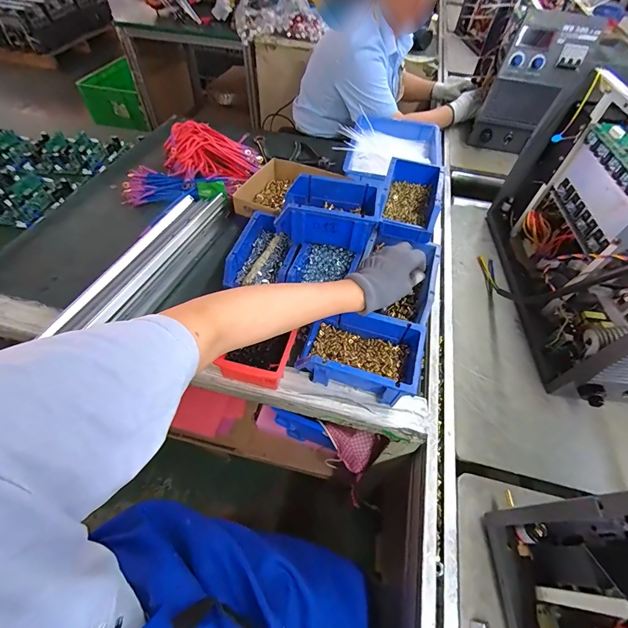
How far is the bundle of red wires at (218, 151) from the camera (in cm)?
74.5
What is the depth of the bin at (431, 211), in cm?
58.7
